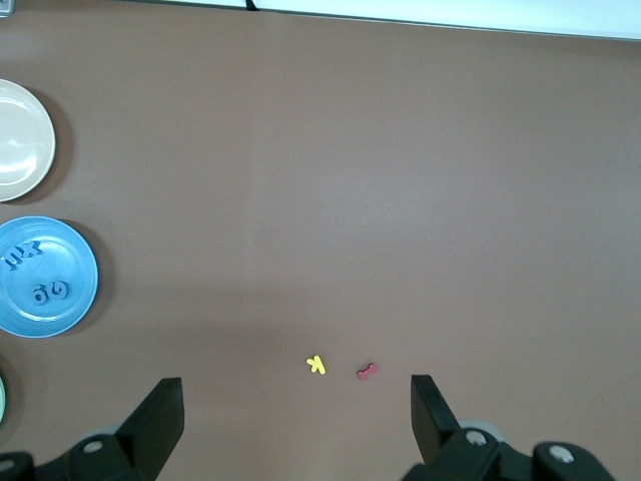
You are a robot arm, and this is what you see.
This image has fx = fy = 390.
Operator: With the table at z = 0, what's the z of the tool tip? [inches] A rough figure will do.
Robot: 19 inches
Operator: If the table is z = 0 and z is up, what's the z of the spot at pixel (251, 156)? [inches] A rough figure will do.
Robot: 0 inches
